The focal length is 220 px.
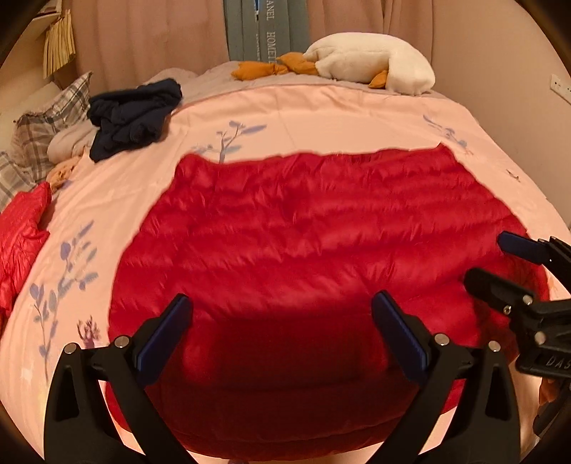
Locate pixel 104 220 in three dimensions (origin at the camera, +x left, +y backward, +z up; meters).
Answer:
(0.305, -0.282, 0.020)

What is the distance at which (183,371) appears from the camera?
0.094 meters

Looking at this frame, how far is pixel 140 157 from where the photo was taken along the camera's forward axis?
1.377ft

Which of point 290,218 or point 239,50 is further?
point 239,50

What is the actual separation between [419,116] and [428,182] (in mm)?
551

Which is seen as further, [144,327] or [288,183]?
[288,183]

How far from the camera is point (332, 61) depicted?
0.557 metres

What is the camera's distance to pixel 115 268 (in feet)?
0.713

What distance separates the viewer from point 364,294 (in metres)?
0.109

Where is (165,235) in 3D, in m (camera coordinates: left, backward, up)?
(0.093, -0.155, -0.002)

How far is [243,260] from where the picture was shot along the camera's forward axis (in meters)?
0.127

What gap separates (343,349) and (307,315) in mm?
27

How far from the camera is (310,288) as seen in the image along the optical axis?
111 millimetres

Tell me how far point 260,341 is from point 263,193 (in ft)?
0.367

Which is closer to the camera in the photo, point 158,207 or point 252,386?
point 252,386

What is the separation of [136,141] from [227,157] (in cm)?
30.6

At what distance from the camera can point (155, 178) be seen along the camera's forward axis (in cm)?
34.4
